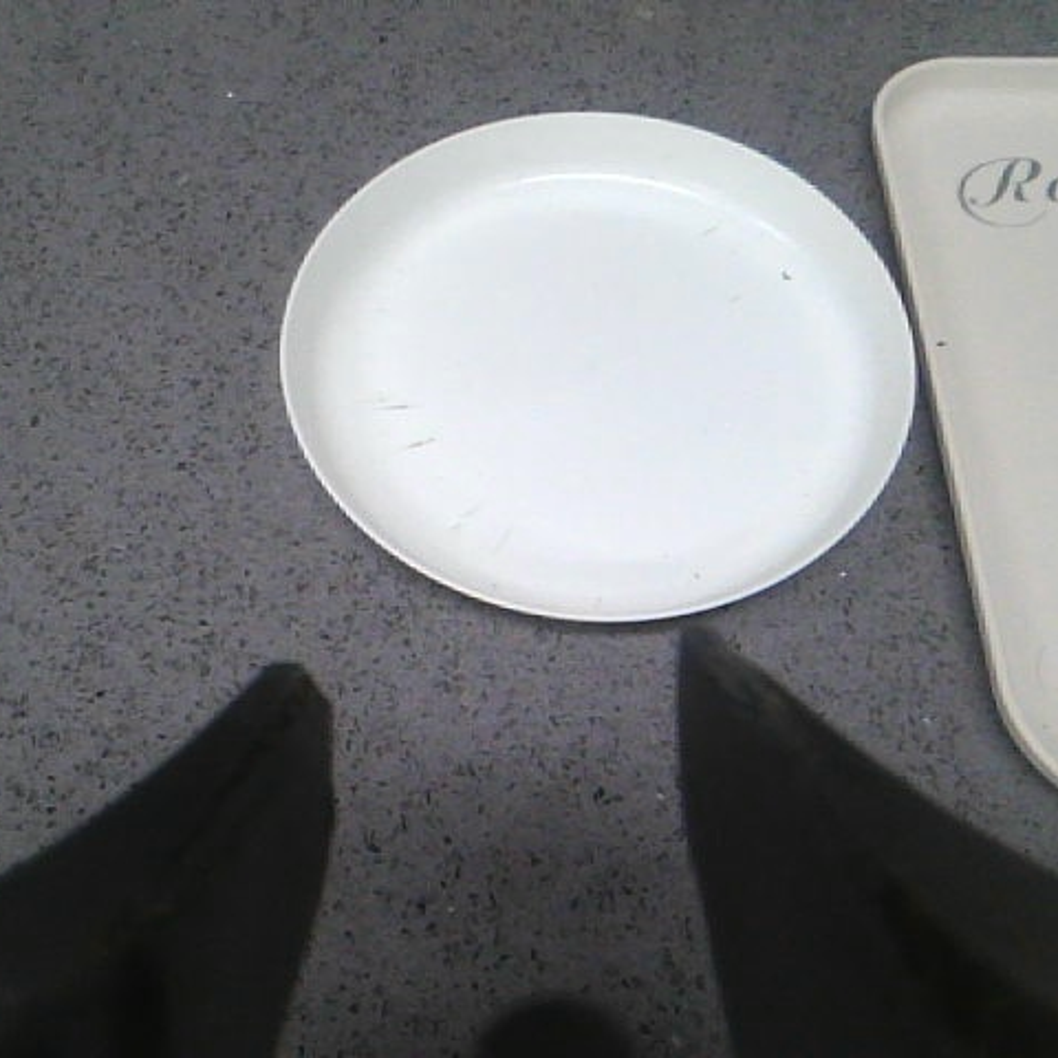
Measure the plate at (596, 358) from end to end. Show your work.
Real span ≈ 18.3 cm
Opposite edges: (281, 366), (913, 366)
Span in the image = 913 − 281 = 632 px
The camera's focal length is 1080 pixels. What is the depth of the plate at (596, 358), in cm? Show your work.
Depth = focal length × real span / span in the image = 1080 × 18.3 / 632 = 31.3 cm
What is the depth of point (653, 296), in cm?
35.0
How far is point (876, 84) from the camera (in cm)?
40.0
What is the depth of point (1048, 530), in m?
0.305
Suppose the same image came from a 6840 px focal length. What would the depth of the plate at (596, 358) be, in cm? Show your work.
Depth = focal length × real span / span in the image = 6840 × 18.3 / 632 = 198.1 cm
